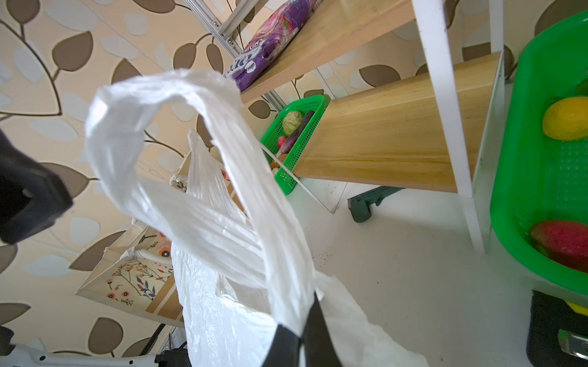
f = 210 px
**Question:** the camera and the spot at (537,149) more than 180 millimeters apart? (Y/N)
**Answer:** Y.

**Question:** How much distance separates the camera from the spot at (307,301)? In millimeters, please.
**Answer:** 77 millimeters.

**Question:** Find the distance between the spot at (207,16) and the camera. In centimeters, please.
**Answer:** 67.5 centimeters.

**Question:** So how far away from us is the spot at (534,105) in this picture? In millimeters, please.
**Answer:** 296 millimeters.

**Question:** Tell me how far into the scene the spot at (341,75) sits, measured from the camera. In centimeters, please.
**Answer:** 62.7 centimeters.

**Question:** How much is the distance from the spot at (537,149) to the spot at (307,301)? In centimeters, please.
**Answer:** 40.5 centimeters.

